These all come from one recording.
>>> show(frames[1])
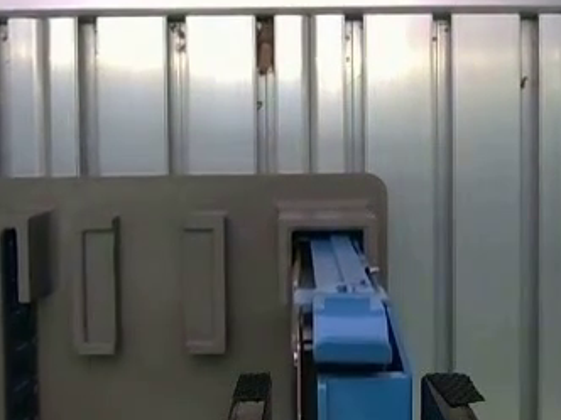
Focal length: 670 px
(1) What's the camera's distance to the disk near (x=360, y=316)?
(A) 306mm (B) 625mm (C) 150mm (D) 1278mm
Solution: (C) 150mm
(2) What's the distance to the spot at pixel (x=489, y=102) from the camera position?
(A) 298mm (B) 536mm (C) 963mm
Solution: (A) 298mm
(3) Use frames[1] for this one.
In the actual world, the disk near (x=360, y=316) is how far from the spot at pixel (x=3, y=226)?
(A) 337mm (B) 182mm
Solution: (B) 182mm
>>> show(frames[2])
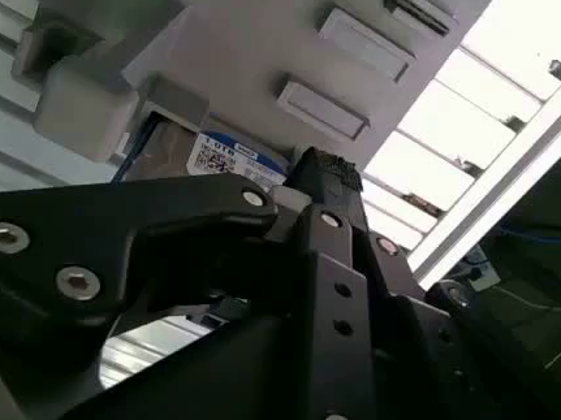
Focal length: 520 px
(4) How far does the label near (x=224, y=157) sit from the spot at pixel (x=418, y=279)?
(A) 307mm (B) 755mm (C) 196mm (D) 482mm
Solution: (C) 196mm
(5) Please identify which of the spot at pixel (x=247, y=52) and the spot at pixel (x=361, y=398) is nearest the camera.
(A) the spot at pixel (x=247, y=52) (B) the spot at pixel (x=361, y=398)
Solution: (B) the spot at pixel (x=361, y=398)
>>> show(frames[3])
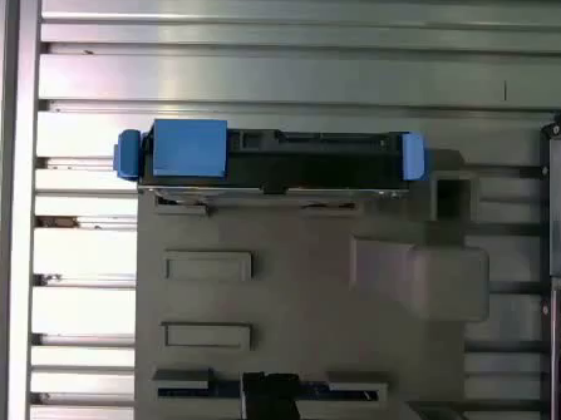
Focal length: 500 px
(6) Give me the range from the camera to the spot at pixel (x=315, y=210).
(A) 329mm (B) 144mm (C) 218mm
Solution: (A) 329mm
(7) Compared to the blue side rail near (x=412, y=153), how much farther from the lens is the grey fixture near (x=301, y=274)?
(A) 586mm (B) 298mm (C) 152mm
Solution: (C) 152mm
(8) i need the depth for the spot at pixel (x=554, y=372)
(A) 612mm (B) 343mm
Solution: (B) 343mm
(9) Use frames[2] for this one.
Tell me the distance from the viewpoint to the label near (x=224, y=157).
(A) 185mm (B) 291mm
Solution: (B) 291mm
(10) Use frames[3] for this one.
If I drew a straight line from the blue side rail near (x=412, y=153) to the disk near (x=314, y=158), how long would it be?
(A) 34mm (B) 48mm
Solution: (A) 34mm
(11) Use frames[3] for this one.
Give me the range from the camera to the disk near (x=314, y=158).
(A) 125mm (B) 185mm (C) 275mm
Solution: (B) 185mm
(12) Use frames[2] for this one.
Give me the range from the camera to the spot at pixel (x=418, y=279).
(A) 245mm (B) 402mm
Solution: (B) 402mm
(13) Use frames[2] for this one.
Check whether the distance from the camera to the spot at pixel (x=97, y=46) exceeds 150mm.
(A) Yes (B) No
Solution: (A) Yes
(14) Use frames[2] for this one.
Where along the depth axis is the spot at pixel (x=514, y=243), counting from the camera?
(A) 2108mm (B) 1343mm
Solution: (B) 1343mm
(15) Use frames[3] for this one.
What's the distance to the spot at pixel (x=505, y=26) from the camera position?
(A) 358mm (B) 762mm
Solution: (A) 358mm
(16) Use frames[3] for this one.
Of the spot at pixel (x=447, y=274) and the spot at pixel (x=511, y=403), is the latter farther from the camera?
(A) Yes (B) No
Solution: (A) Yes
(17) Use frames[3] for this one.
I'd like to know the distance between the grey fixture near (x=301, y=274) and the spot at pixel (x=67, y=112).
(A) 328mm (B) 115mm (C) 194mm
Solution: (C) 194mm
